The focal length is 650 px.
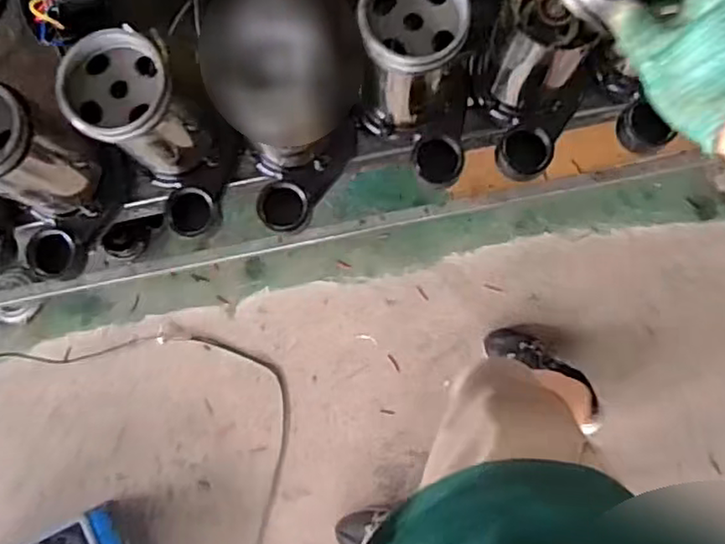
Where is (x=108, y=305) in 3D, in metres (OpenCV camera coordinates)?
(-0.578, 0.075, 1.464)

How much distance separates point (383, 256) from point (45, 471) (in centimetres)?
90.2

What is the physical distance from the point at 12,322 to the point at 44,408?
0.689 feet

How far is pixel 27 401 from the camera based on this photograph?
1470 millimetres

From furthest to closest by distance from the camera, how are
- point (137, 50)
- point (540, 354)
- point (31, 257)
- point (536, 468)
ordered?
point (540, 354)
point (31, 257)
point (536, 468)
point (137, 50)

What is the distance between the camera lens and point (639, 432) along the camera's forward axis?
4.646ft

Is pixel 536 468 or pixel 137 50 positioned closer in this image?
pixel 137 50

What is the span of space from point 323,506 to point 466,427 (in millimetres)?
769

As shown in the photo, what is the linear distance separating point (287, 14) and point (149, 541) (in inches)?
51.01

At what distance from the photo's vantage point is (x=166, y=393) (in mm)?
1460

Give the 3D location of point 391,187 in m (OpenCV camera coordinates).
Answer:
(0.066, -0.195, 1.489)

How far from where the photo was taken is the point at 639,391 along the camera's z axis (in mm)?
1418

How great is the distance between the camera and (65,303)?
1475mm

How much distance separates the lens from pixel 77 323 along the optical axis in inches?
57.99

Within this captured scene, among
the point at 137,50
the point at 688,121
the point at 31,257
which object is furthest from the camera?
the point at 31,257

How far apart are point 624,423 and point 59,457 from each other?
1254 millimetres

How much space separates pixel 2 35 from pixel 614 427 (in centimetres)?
132.8

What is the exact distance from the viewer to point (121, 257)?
145.3 centimetres

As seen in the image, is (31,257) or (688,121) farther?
(31,257)

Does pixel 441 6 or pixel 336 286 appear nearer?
pixel 441 6

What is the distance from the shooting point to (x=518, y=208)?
4.799ft

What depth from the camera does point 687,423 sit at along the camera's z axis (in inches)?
56.52

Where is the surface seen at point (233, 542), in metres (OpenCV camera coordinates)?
(-0.287, 0.600, 1.439)
